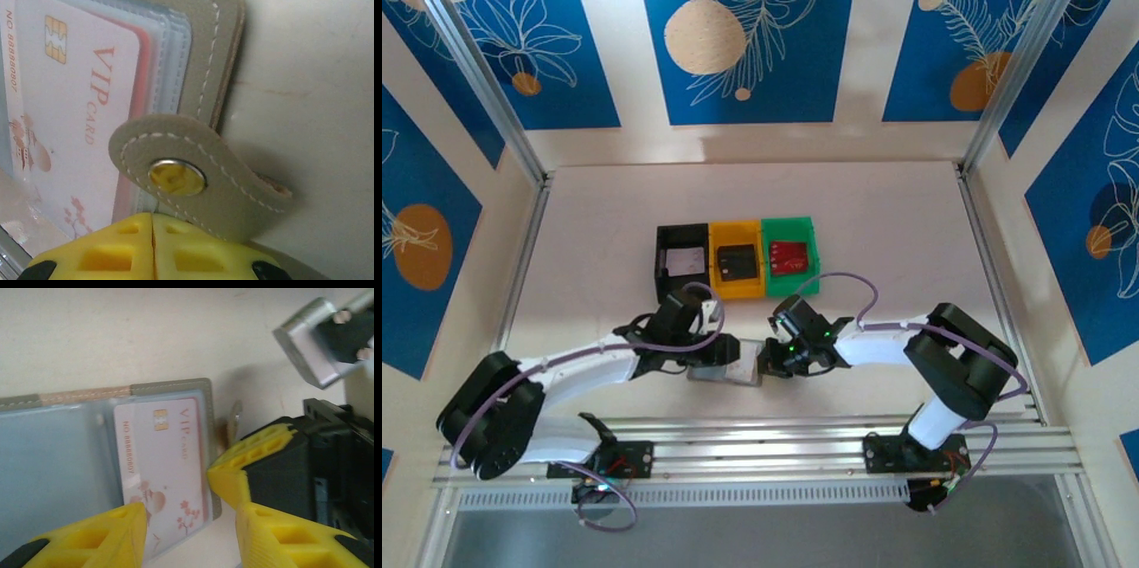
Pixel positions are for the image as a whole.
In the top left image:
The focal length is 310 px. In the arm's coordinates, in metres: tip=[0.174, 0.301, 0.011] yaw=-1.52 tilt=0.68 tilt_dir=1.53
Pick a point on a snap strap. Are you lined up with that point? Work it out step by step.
Snap strap: at (192, 173)
Spot straight below the gripper: (158, 225)
Offset right in the picture ≈ 0.020 m
Offset up in the picture ≈ 0.036 m
Picture right, in the arm's axes = (cos(yaw), sin(yaw)) = (cos(-1.52), sin(-1.52)) = (0.051, -0.999)
Picture up, in the arm's axes = (-sin(yaw), cos(yaw)) = (0.999, 0.051)
Move = offset right × picture right + offset up × picture up = 0.020 × (0.051, -0.999) + 0.036 × (0.999, 0.051) = (0.037, -0.018) m
New position = tip + move = (0.174, 0.301) + (0.037, -0.018) = (0.211, 0.283) m
Distance to move = √(0.037² + (-0.018)²) = 0.041 m
Lined up (within 0.02 m)? 0.041 ≥ 0.02, so no
